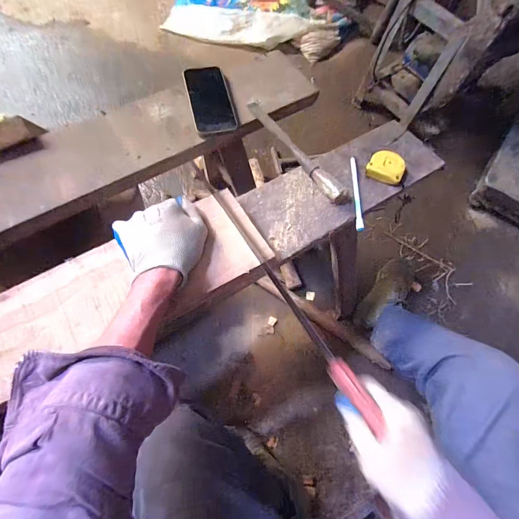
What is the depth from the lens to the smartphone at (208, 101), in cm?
56.7
